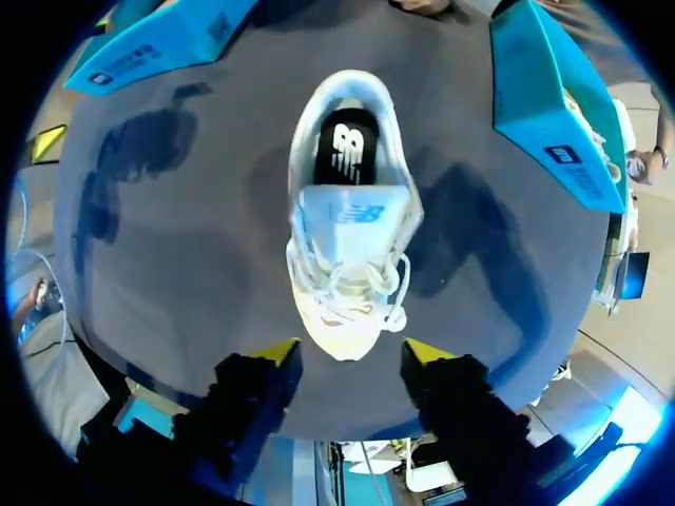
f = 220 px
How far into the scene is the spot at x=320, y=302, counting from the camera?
Around 19.2 cm.
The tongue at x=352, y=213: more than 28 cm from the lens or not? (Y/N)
N.
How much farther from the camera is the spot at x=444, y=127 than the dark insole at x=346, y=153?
Around 4.3 cm.
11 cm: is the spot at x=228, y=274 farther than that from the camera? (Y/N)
Y.
